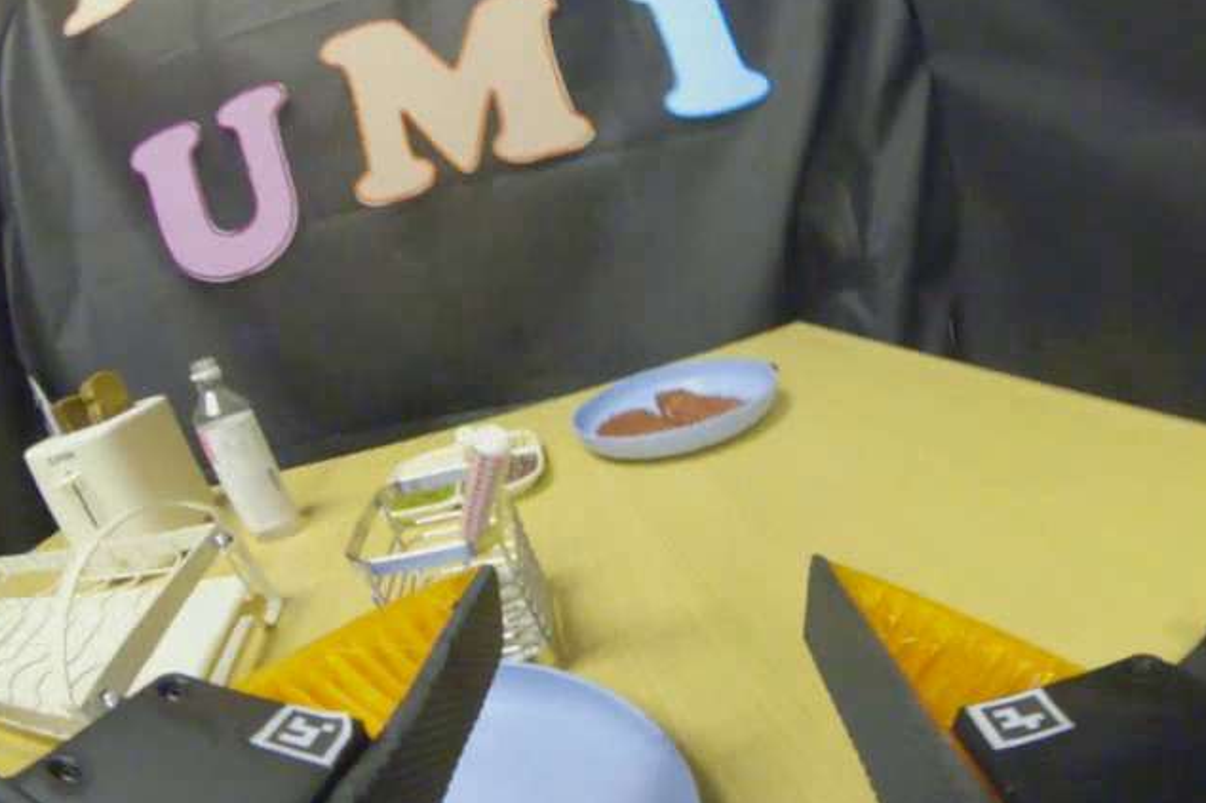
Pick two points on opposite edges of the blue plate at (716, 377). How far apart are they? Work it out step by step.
Actual size ~ 19.5 cm
Edges: (576, 432), (777, 387)
Size in the image = sqrt((777 - 576)**2 + (432 - 387)**2) = 206 px
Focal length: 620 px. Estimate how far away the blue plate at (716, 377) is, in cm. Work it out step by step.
Distance = focal length * actual size / size in the image = 620 * 19.5 / 206 = 58.7 cm
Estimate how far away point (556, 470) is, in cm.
53.0
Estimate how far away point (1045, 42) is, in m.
0.668
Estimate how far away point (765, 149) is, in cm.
88.8
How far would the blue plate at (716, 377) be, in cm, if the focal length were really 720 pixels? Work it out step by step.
Distance = focal length * actual size / size in the image = 720 * 19.5 / 206 = 68.2 cm
